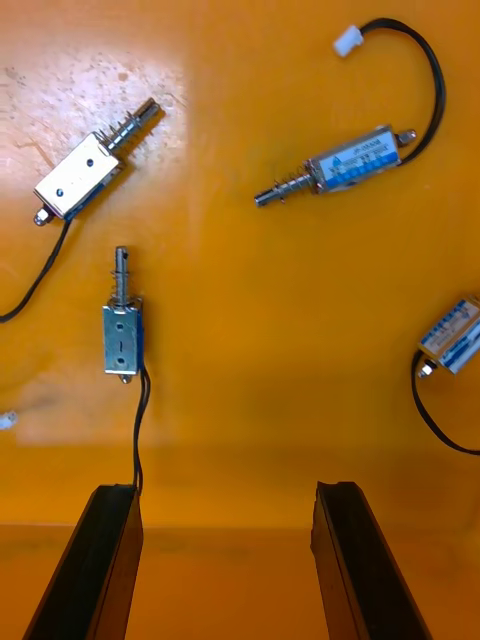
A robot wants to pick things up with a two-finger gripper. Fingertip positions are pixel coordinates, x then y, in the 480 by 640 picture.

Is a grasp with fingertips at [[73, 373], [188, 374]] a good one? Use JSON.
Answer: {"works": true}

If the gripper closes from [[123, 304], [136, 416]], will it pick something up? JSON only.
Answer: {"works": false, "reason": "too_narrow"}

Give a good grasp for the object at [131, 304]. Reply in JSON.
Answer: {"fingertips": [[89, 379], [173, 379]]}

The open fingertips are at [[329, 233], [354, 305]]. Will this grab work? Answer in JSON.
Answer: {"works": false, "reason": "misses"}

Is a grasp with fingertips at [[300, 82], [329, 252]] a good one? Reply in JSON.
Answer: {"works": true}

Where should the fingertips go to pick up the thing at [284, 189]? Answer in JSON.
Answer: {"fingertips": [[302, 125], [336, 223]]}

